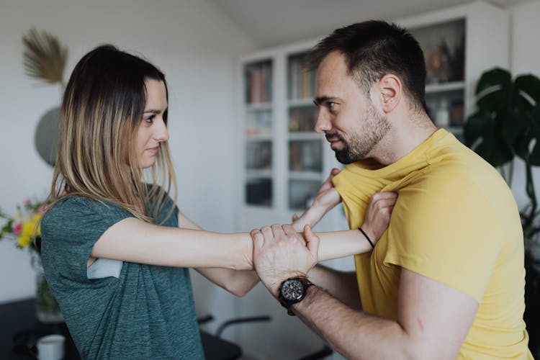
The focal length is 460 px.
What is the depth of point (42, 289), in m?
2.15
